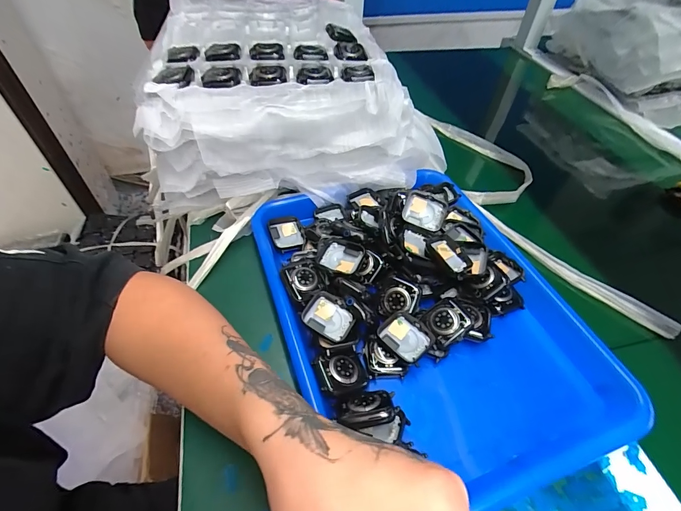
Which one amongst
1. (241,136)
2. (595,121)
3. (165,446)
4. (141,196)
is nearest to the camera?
(241,136)

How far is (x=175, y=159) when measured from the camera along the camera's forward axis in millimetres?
368

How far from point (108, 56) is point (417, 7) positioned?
1116mm

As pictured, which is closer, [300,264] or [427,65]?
[300,264]

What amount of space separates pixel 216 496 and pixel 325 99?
356 mm

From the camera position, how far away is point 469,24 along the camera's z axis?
1322 millimetres

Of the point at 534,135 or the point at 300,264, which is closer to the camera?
the point at 300,264

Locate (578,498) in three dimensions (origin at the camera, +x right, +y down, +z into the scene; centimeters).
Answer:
(16.9, 17.3, 24.9)

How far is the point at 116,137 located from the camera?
4.606 feet

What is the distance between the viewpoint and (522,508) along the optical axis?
245 mm

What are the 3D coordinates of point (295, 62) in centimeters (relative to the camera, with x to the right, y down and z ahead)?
(-5.1, -21.7, 39.5)

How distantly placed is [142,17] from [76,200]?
63.8 cm

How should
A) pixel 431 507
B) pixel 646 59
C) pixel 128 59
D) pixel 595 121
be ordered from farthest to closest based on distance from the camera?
pixel 128 59, pixel 595 121, pixel 646 59, pixel 431 507

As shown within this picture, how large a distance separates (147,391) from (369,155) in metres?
0.694

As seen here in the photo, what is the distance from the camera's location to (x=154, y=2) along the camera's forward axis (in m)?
0.882

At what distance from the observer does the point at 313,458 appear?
0.160m

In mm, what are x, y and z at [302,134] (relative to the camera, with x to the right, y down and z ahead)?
(-41, -129, 372)

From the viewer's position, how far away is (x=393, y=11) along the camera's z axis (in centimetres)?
126.1

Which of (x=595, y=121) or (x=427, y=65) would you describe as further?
(x=427, y=65)

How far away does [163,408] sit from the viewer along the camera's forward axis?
2.523 ft

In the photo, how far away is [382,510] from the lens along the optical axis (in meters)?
0.145

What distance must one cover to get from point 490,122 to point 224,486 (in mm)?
977

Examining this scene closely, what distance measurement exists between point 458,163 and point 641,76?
0.327 meters
